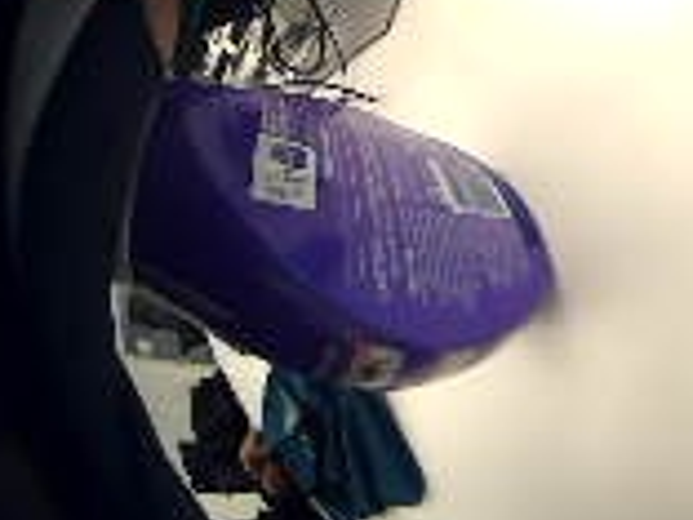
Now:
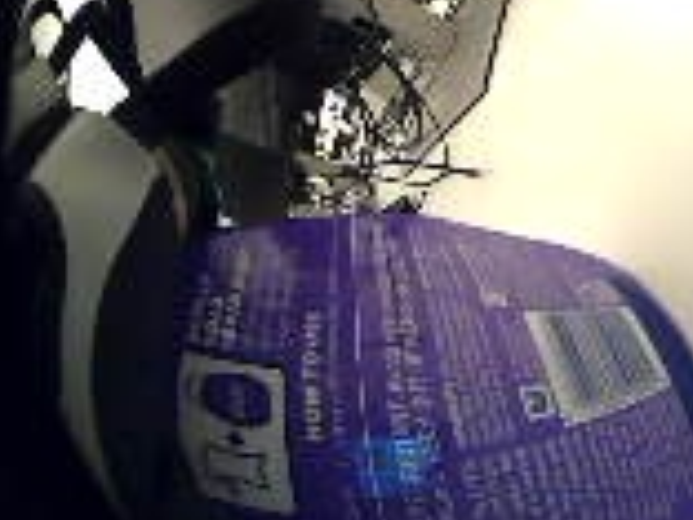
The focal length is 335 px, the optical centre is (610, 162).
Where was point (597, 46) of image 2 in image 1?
[484, 9]
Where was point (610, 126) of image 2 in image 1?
[482, 69]
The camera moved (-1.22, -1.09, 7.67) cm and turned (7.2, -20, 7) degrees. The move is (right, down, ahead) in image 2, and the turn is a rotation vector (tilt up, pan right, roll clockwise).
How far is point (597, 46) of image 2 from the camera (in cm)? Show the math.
Match in image 1: (484, 9)
Lens distortion: too large to triangulate
Estimated depth ≈ 18.3 cm
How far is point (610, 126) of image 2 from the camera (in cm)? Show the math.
Match in image 1: (482, 69)
Lens distortion: too large to triangulate
Estimated depth ≈ 15.3 cm
